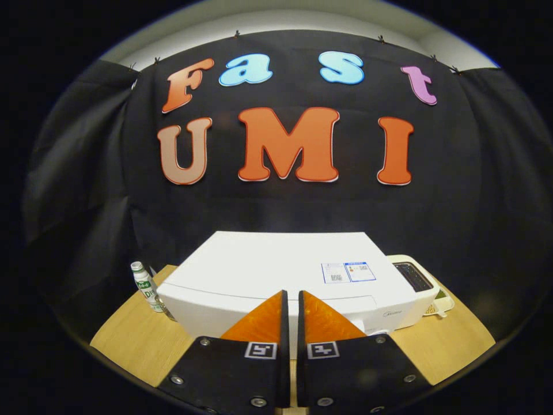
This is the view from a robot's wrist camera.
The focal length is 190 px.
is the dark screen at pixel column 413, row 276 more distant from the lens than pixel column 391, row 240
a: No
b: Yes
a: No
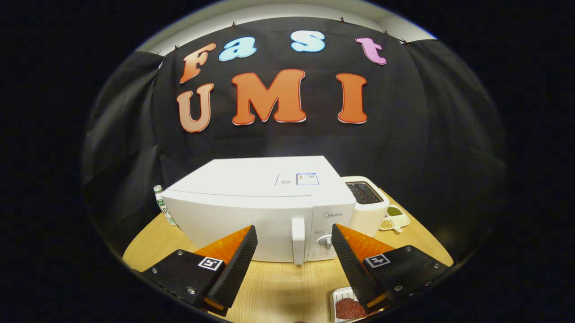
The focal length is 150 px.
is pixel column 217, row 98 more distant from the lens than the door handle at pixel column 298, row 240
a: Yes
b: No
a: Yes
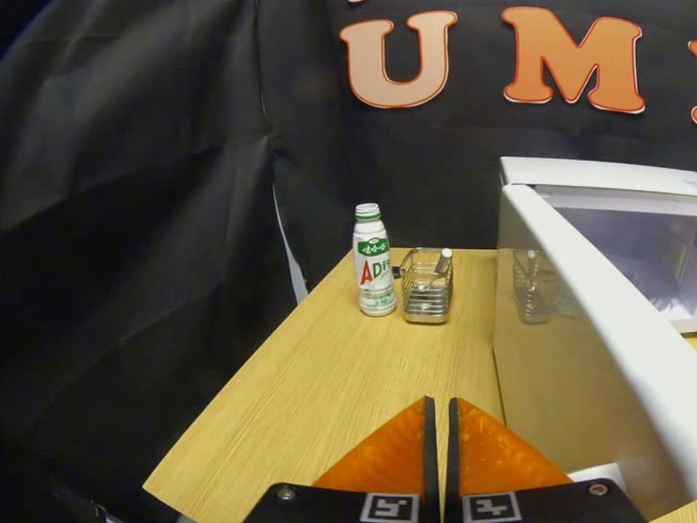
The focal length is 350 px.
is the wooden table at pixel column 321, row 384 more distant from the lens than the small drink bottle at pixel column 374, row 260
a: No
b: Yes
a: No
